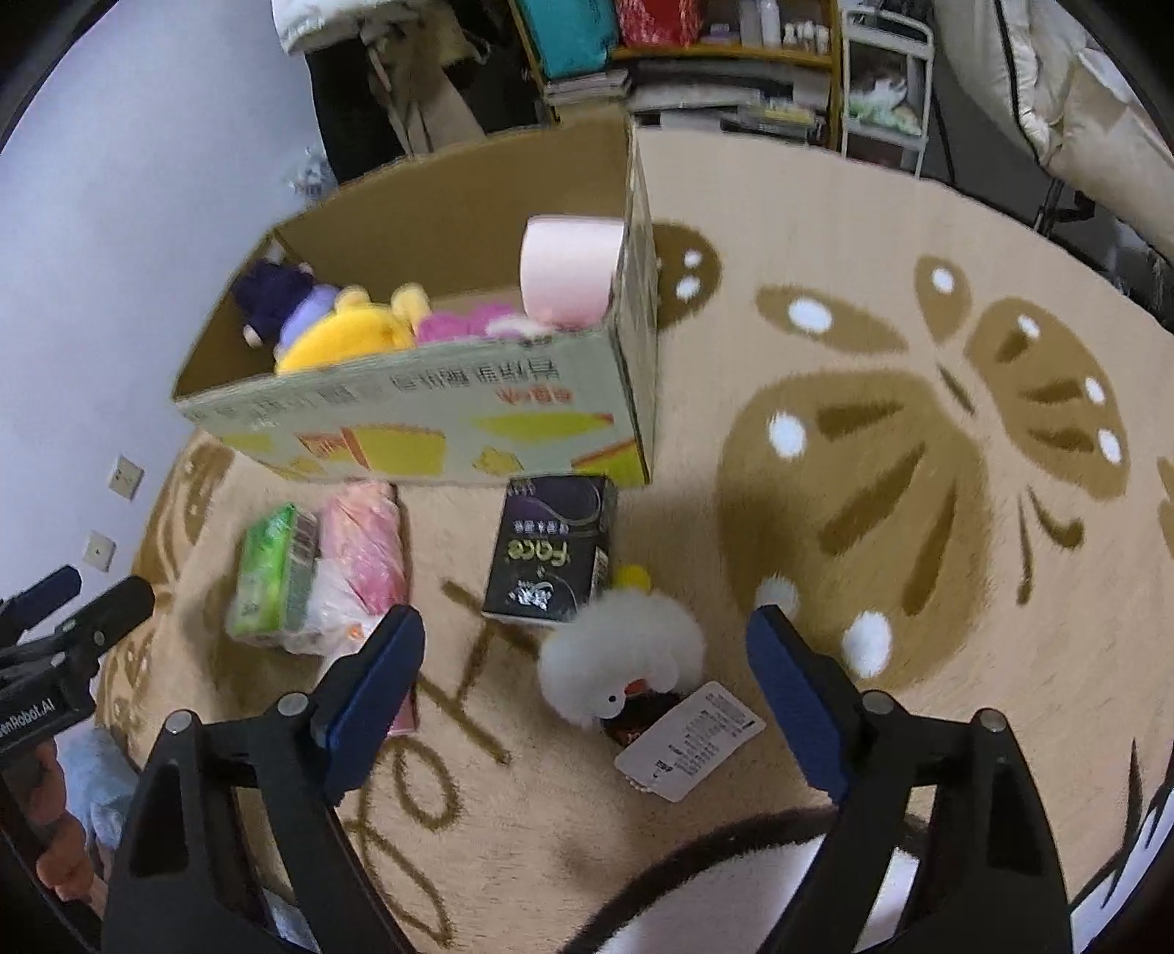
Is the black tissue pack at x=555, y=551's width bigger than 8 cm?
no
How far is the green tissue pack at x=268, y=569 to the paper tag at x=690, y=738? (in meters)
From the green tissue pack at x=268, y=569 to the paper tag at x=690, y=738 it is 0.220 m.
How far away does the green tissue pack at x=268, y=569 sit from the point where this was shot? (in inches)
The green tissue pack at x=268, y=569 has a depth from the camera of 7.8 in.
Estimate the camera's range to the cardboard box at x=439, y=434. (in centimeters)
Seen from the camera, the cardboard box at x=439, y=434 lies at a depth of 17.1 cm.
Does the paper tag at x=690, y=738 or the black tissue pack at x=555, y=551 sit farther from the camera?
For the paper tag at x=690, y=738 versus the black tissue pack at x=555, y=551, the deeper object is the black tissue pack.
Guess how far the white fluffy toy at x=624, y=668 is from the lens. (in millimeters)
In this image, the depth of the white fluffy toy at x=624, y=668 is roughly 148 mm.
